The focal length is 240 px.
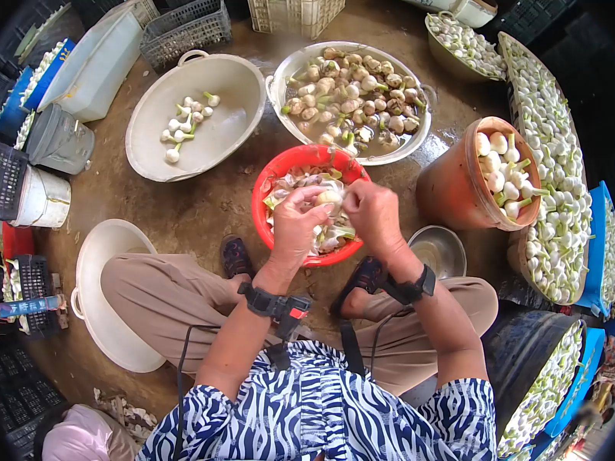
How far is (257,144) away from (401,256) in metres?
0.672

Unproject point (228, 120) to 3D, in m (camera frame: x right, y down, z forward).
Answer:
(-0.299, -0.419, 0.792)

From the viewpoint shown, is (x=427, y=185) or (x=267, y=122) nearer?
(x=427, y=185)

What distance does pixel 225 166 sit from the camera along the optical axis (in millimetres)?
771

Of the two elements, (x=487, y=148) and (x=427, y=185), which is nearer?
(x=487, y=148)

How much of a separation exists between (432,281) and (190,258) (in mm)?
596

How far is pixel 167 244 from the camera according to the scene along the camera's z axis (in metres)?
0.739

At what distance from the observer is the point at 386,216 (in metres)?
0.308

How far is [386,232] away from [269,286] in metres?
0.182

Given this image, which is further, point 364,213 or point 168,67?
point 168,67

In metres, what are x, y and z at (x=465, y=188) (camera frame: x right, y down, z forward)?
(0.395, -0.110, 0.487)

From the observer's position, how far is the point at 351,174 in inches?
22.48

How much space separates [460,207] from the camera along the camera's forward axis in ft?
1.860

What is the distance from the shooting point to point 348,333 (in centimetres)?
50.9

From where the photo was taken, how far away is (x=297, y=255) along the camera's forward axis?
333mm

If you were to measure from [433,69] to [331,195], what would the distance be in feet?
3.591

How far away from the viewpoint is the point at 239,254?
70.3 cm

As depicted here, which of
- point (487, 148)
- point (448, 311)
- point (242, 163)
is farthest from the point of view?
point (242, 163)

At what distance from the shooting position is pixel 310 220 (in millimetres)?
333

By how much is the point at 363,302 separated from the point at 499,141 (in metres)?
0.635

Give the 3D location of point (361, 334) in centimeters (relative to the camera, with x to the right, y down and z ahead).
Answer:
(11.8, 22.6, 46.9)

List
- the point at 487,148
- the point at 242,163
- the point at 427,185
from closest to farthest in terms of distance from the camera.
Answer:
the point at 487,148, the point at 427,185, the point at 242,163

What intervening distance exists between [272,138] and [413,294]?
72.3 cm
